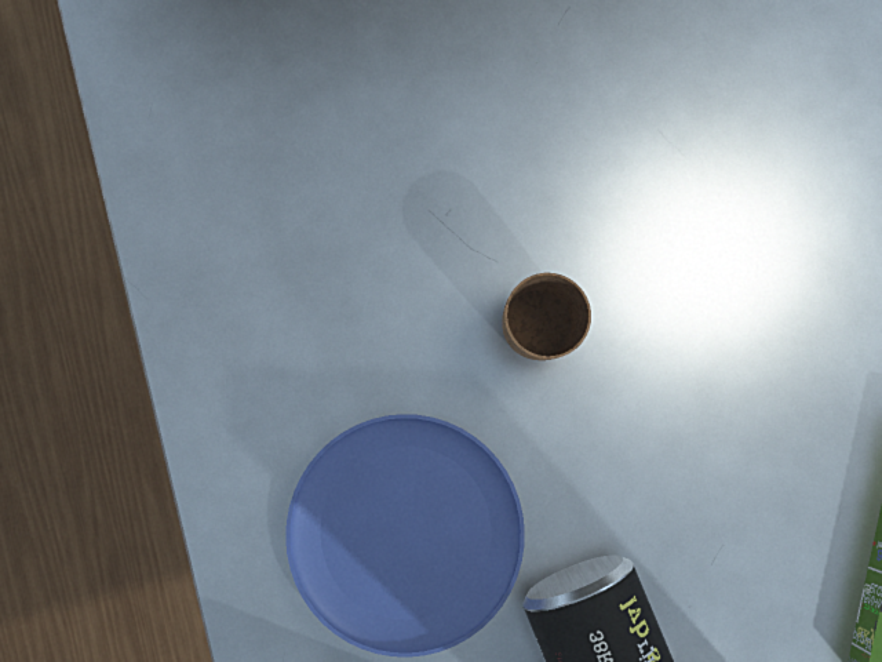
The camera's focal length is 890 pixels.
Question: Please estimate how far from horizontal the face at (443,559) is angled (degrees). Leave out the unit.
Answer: 0

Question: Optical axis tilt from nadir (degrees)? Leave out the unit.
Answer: 5

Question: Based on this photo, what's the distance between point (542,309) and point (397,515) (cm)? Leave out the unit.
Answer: 15.1

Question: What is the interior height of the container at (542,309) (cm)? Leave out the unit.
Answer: 5.0

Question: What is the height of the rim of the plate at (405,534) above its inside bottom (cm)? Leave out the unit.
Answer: 0.9

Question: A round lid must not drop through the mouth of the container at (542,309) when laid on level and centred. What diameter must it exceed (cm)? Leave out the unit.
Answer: 4.5

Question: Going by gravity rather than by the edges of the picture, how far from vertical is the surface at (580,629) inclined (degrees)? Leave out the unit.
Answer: 73

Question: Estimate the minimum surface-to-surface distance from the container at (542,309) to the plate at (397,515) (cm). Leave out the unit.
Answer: 5.6

